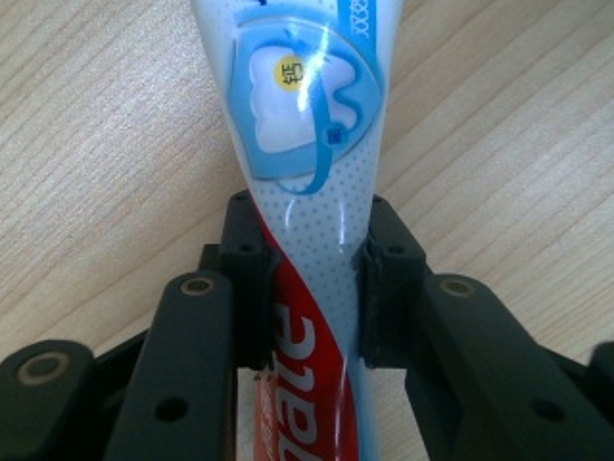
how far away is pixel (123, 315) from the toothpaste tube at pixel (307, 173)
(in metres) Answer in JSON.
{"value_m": 0.08}
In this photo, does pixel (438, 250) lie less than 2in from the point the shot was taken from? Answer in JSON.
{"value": false}
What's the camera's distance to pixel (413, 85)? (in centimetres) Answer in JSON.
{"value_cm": 11}
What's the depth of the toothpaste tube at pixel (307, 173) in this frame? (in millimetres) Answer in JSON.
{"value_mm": 78}
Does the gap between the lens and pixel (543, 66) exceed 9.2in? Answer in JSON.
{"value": false}
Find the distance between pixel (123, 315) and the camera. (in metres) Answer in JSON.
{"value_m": 0.12}
